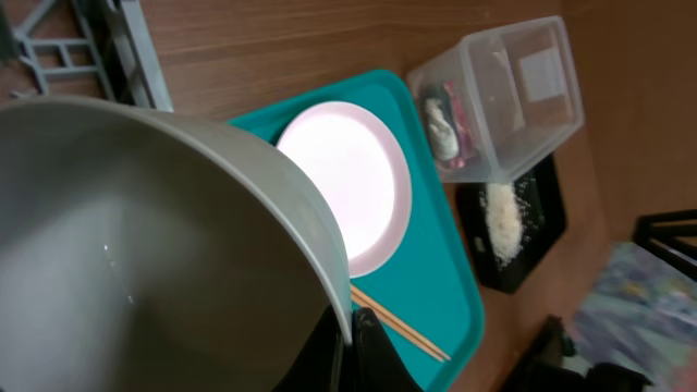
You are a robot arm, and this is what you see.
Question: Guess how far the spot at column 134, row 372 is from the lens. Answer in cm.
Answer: 12.8 cm

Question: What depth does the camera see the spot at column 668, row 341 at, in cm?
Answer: 96.9 cm

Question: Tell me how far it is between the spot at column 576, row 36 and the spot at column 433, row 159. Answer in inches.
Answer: 25.2 in

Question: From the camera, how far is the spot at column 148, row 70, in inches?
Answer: 7.7 in

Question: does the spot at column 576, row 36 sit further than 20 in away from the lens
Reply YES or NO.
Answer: YES

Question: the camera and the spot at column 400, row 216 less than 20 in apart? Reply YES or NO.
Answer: YES

